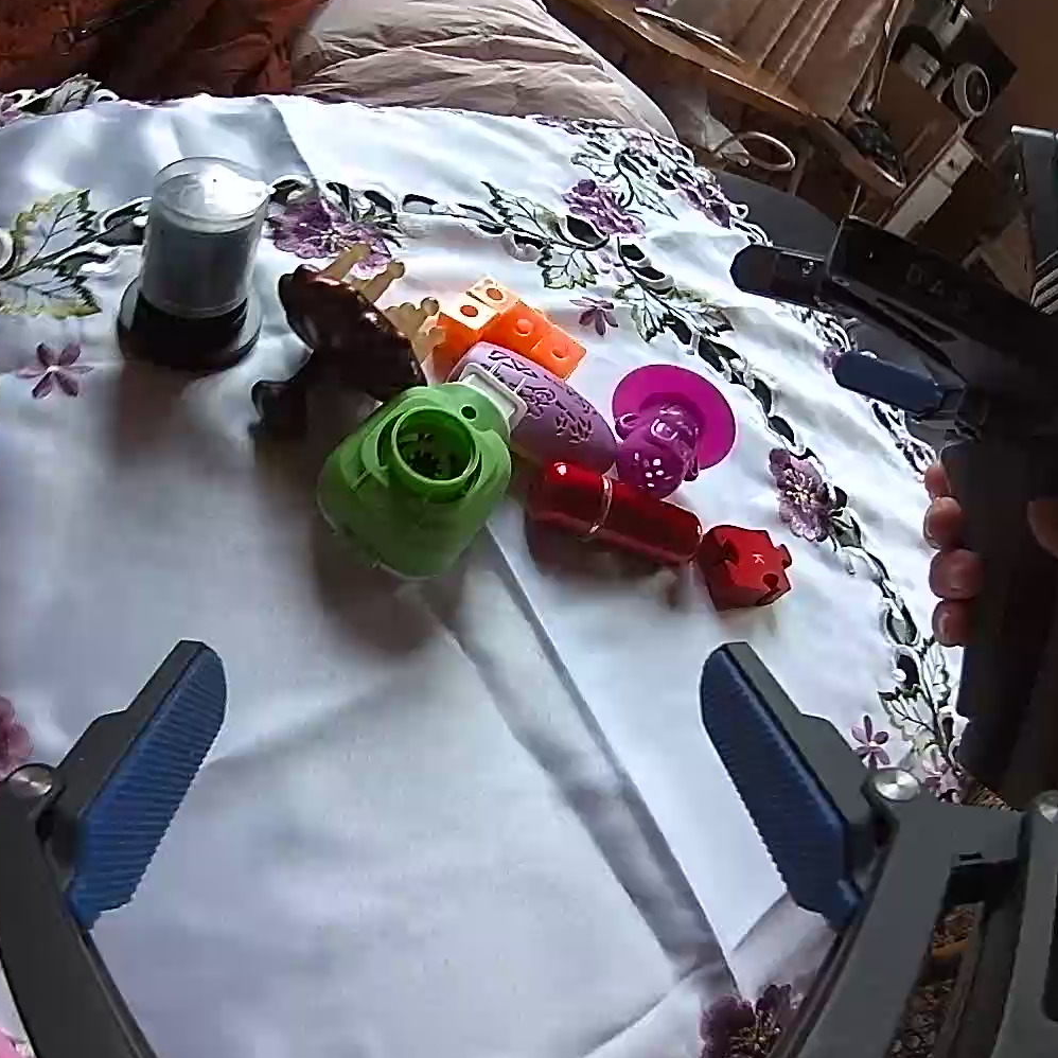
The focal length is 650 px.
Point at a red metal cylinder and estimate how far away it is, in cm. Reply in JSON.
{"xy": [572, 498], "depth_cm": 23.5}
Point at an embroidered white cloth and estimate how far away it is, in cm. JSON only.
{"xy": [461, 852], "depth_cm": 16.5}
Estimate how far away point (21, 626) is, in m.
0.15
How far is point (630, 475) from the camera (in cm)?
24.9
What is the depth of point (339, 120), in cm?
36.7
